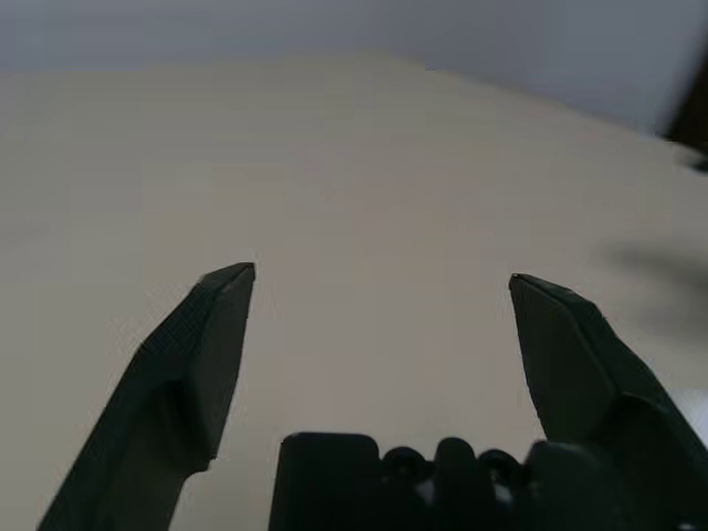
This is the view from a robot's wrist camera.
How far does the point at (344, 97) lie from the point of view of this shot?
Around 684 millimeters.
the point at (667, 440) further from lens than the point at (535, 72)
Return a boolean.
false
How far does the point at (441, 79) lie from the point of view of this shot?
Looks like 795 millimeters.
Guess how far the point at (443, 227) is from the lens.
Approximately 380 millimeters.
